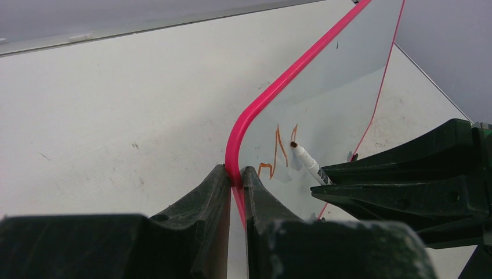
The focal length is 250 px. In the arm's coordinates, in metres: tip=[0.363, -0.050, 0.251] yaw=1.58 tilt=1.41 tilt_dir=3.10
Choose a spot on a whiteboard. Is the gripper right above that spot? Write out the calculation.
Whiteboard: pixel (315, 107)
Spot straight below the gripper: (235, 171)
Error right in the picture ≈ 0.068 m
Error up in the picture ≈ 0.067 m
Picture right, in the arm's axes = (cos(yaw), sin(yaw)) = (cos(1.58), sin(1.58)) = (-0.009, 1.000)
Picture up, in the arm's axes = (-sin(yaw), cos(yaw)) = (-1.000, -0.009)
Move = error right × picture right + error up × picture up = 0.068 × (-0.009, 1.000) + 0.067 × (-1.000, -0.009) = (-0.068, 0.067) m
Goal = tip + move = (0.363, -0.050) + (-0.068, 0.067) = (0.295, 0.017) m
Distance to move = √((-0.068)² + 0.067²) = 0.095 m
Lined up (within 0.02 m)? 0.095 ≥ 0.02, so no
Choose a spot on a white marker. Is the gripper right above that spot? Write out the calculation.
White marker: pixel (310, 163)
Spot straight below the gripper: (235, 171)
Error right in the picture ≈ 0.072 m
Error up in the picture ≈ 0.030 m
Picture right, in the arm's axes = (cos(yaw), sin(yaw)) = (cos(1.58), sin(1.58)) = (-0.009, 1.000)
Picture up, in the arm's axes = (-sin(yaw), cos(yaw)) = (-1.000, -0.009)
Move = error right × picture right + error up × picture up = 0.072 × (-0.009, 1.000) + 0.030 × (-1.000, -0.009) = (-0.031, 0.072) m
Goal = tip + move = (0.363, -0.050) + (-0.031, 0.072) = (0.332, 0.022) m
Distance to move = √((-0.031)² + 0.072²) = 0.078 m
Lined up (within 0.02 m)? 0.078 ≥ 0.02, so no
